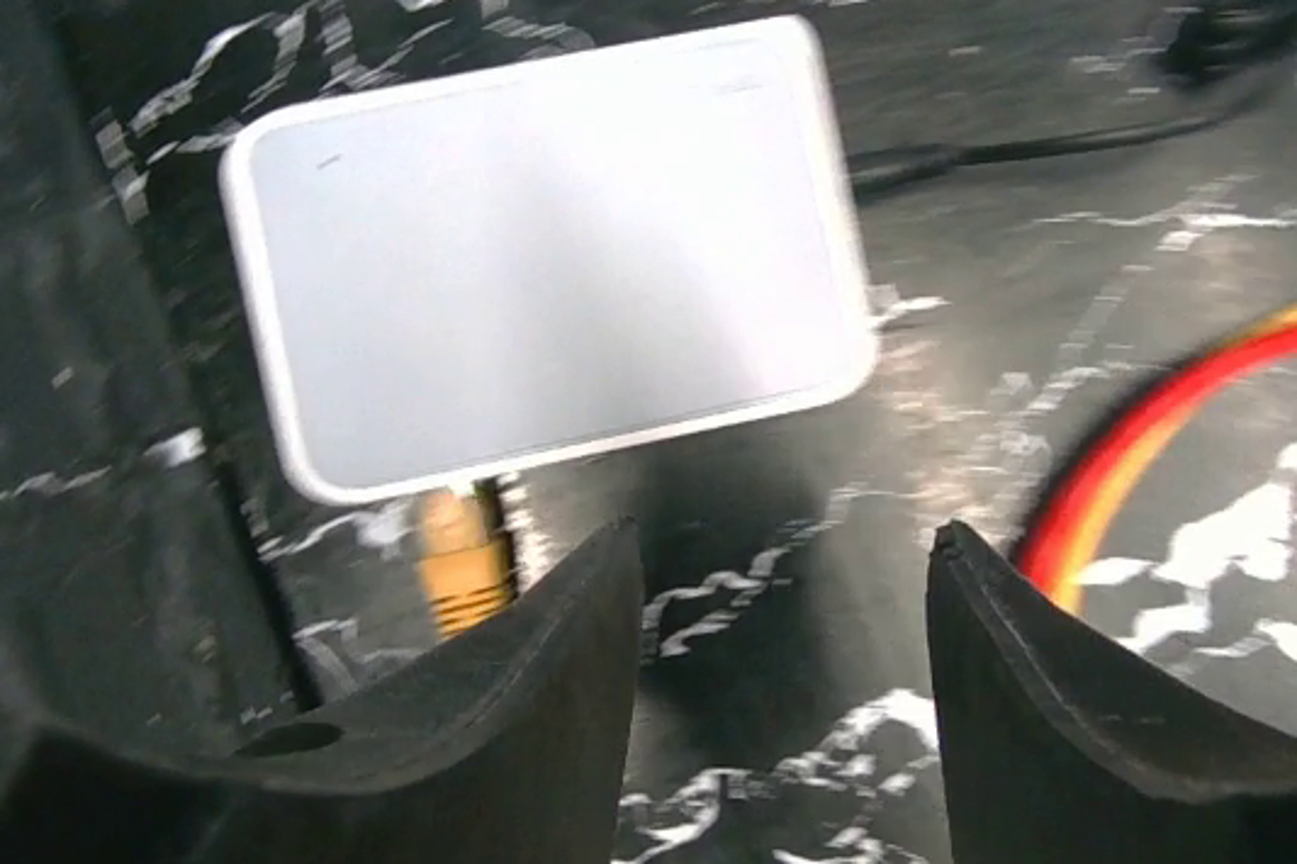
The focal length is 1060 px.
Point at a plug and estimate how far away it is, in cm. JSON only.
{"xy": [468, 556], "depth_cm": 19.0}
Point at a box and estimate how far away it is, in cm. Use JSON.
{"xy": [546, 288], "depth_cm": 18.2}
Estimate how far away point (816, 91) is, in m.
0.187
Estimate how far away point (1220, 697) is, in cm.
21.7
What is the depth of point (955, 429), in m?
0.212
